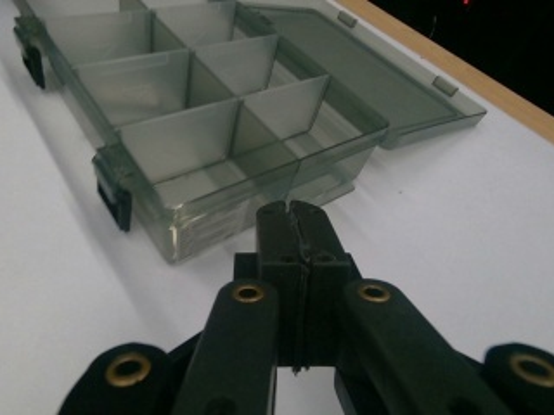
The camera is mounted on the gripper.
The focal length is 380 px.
[request] Tell me how far into the scene the point at [461, 267] sits, measured from the camera.
a: 14.3 cm
b: 20.4 cm
c: 29.2 cm
[reply] b
[request] When you look at this photo, can you tell me which of the two, the point at [137, 223] or the point at [307, 52], is positioned farther away from the camera that took it?
a: the point at [307, 52]
b: the point at [137, 223]
[reply] a
[request] What's the distance from my viewpoint to the point at [296, 166]?
a: 16.3 cm
b: 23.1 cm
[reply] a
[request] How much distance separates the camera from the point at [132, 178]?
a: 25.9 cm
b: 14.4 cm
[reply] b
[request] How far away does the point at [99, 268] sit from the point where this was shot?
a: 15.5 cm
b: 7.8 cm
[reply] a
